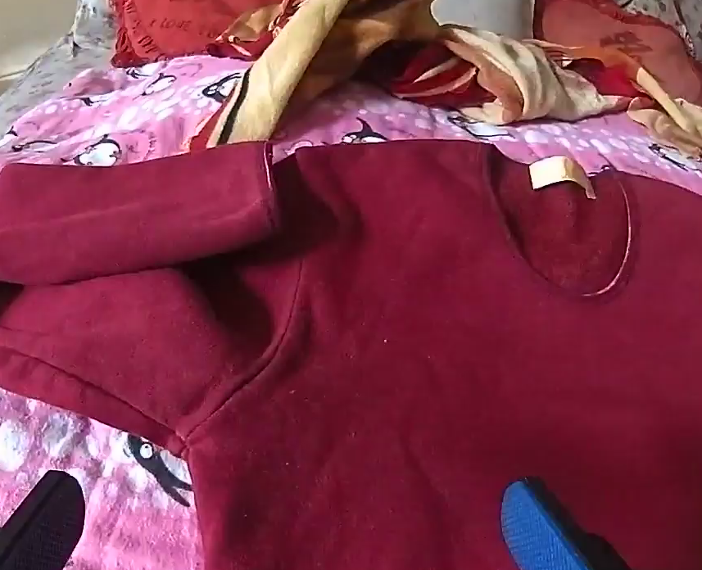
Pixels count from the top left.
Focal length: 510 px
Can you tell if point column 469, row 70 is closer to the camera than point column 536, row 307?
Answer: No
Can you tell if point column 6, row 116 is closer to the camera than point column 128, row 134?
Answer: No
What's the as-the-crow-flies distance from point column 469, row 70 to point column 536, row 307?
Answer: 23.4 cm
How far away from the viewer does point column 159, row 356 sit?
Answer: 20.4 cm
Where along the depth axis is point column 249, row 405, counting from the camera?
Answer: 19.8 cm
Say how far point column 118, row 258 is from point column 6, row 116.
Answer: 52.2 cm
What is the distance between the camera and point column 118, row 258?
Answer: 22.6 cm
